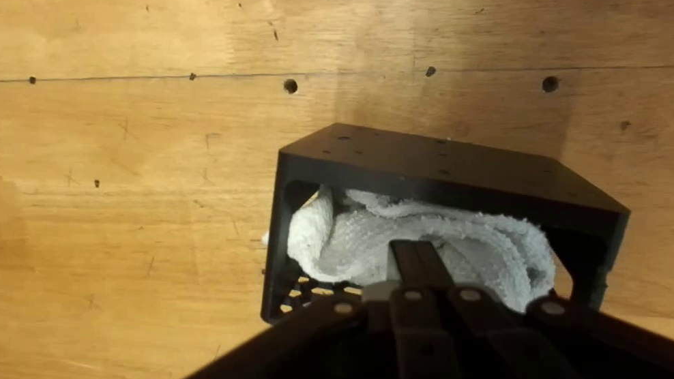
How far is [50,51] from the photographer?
35.9 centimetres

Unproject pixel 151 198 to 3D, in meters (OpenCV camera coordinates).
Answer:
(-0.139, 0.006, 0.370)

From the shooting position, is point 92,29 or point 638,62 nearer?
point 638,62

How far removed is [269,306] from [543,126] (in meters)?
0.201

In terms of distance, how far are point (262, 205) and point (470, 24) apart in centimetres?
17.8

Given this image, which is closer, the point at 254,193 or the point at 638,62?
the point at 638,62

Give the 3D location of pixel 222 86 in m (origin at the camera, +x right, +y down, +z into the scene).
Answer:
(-0.078, -0.070, 0.341)

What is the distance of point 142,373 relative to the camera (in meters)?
0.407

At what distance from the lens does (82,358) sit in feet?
1.362

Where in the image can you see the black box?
(449, 162)

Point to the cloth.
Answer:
(354,240)

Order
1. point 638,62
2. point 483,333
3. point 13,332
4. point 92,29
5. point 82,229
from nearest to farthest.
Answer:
point 483,333 → point 638,62 → point 92,29 → point 82,229 → point 13,332

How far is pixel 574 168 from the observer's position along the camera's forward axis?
0.310 meters

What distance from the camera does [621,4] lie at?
28.7cm

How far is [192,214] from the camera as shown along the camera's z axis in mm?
366

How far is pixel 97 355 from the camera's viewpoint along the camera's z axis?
1.349ft

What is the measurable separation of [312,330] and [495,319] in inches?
1.68

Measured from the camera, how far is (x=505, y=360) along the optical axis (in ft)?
0.312

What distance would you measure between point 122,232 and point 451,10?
0.283 meters
